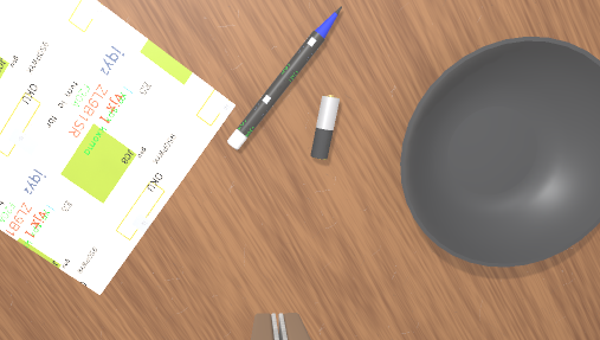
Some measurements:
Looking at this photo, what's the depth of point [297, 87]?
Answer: 420 mm
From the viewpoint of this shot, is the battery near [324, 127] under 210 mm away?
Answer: no
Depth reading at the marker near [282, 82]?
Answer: 407 mm
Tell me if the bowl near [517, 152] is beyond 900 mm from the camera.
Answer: no
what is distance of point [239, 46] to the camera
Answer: 411 mm
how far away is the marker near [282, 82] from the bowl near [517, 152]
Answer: 204 mm
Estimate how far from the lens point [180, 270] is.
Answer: 437 mm
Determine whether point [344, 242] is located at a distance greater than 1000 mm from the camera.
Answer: no
